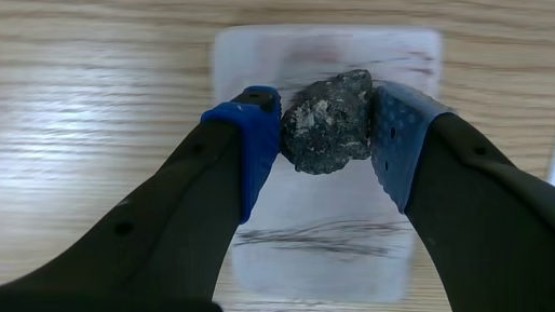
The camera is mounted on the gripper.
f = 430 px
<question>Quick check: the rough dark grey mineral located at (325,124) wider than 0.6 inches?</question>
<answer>yep</answer>
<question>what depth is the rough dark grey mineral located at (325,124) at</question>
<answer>13.1 centimeters, roughly.</answer>
